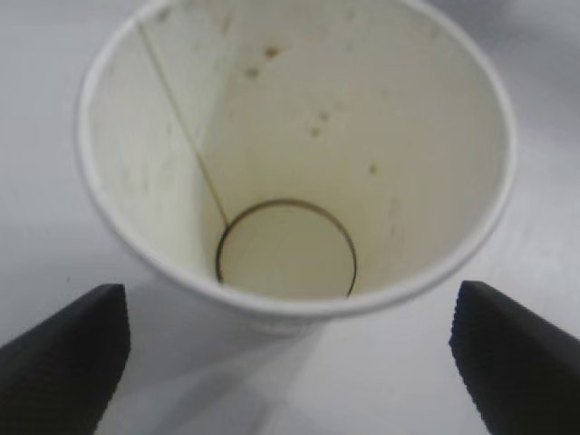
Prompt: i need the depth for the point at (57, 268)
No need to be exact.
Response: 223 mm

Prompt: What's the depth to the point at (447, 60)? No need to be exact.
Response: 139 mm

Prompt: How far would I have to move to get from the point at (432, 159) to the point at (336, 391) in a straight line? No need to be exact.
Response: 110 mm

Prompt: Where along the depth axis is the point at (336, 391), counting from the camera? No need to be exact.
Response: 202 mm

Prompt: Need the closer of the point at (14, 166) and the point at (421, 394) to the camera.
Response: the point at (421, 394)

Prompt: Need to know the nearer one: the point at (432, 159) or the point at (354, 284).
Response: the point at (432, 159)

